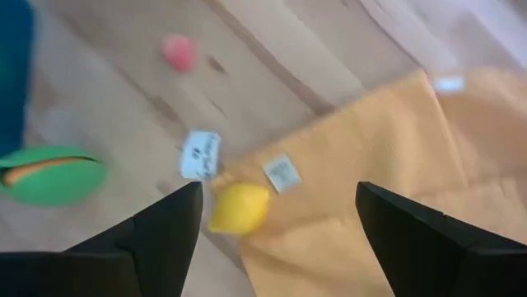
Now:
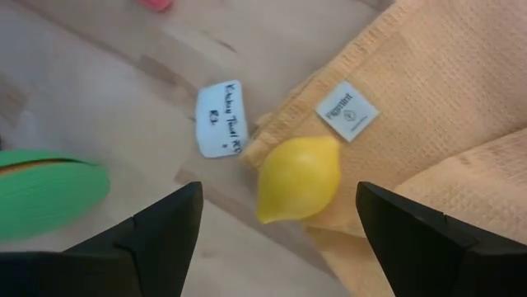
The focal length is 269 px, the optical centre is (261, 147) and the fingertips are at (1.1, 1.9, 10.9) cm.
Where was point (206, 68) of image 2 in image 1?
[199, 117]
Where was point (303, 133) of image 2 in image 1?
[252, 180]
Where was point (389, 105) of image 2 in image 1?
[308, 176]
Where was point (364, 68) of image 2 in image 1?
[299, 150]
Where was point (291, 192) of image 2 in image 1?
[234, 216]
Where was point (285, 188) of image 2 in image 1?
[230, 213]
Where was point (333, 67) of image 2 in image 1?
[280, 145]
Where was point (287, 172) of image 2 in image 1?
[235, 204]
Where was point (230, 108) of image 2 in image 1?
[208, 150]
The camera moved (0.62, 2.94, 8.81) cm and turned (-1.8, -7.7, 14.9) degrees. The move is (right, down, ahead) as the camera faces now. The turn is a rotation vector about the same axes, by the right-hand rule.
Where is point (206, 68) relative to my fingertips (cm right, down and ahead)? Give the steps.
Match in image 1: (199, 117)
Lens distortion: small
Corrected for the turn = (199, 117) rotated by (1.8, 7.7, -14.9) degrees = (229, 121)
Parallax in y = 121 − 68 = 53 px
Pixels from centre = 121 − 147 = -26 px
Depth = (focal length × move down − pixels from centre × move ahead) / parallax = (269 × 2.94 − (-26) × 8.81) / 53 = (790.86 − (-229.06)) / 53 = 1019.92 / 53 = 19.2 cm
Right of the camera = (x − centre x) × depth / focal length = (206 − 261) × 19.2 / 269 = -3.9 cm
Down from the camera = (y − centre y) × depth / focal length = (68 − 147) × 19.2 / 269 = -5.6 cm
Offset = (right, down, depth) − fingertips = (-3.9, -5.6, 19.2) − (1.1, 1.9, 10.9) = (-5.0, -7.5, 8.3) cm
Between the fingers? no
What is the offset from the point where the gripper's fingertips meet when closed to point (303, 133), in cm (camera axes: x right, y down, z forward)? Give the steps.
Match in image 1: (252, 180)
Lens distortion: small
Corrected for the turn = (252, 180) rotated by (1.8, 7.7, -14.9) degrees = (296, 168)
Parallax in y = 168 − 133 = 35 px
Pixels from centre = 168 − 147 = 21 px
Depth = (focal length × move down − pixels from centre × move ahead) / parallax = (269 × 2.94 − 21 × 8.81) / 35 = (790.86 − 185.01) / 35 = 605.85 / 35 = 17.3 cm
Right of the camera = (x − centre x) × depth / focal length = (303 − 261) × 17.3 / 269 = 2.7 cm
Down from the camera = (y − centre y) × depth / focal length = (133 − 147) × 17.3 / 269 = -0.9 cm
Offset = (right, down, depth) − fingertips = (2.7, -0.9, 17.3) − (1.1, 1.9, 10.9) = (1.6, -2.8, 6.4) cm
Between the fingers? no
